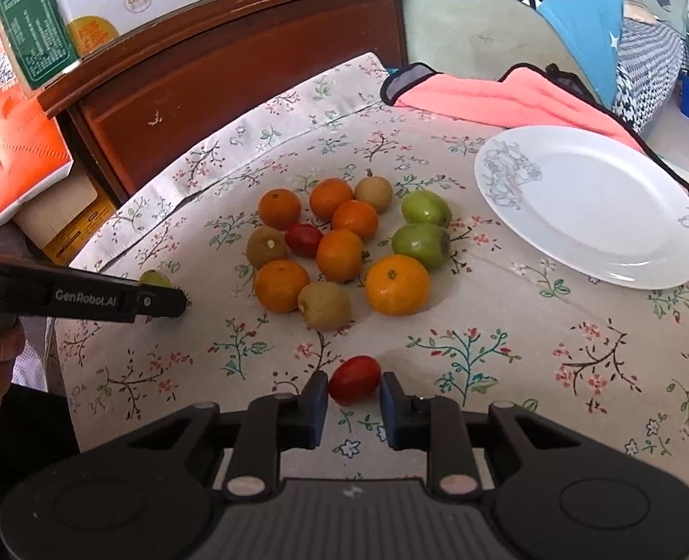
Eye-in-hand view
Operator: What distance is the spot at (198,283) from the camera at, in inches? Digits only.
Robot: 9.8
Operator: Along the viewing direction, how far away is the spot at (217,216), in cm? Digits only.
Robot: 29.9
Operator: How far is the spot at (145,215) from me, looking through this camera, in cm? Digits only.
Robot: 31.7
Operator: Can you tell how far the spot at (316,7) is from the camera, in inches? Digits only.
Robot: 13.6
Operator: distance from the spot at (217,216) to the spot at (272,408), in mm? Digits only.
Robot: 247
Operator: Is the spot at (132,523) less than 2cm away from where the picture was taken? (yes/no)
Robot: no
